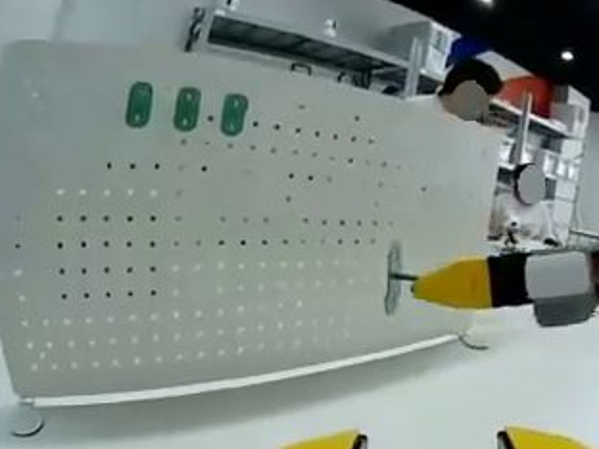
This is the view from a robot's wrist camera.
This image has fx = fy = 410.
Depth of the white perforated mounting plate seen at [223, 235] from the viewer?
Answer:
Approximately 44.3 centimeters.
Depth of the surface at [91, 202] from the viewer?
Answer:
Approximately 37.3 centimeters.
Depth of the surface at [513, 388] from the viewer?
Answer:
Approximately 47.3 centimeters.
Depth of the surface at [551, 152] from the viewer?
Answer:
Approximately 393.4 centimeters.
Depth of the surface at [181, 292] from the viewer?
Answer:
Approximately 43.2 centimeters.
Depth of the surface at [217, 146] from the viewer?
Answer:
Approximately 42.1 centimeters.
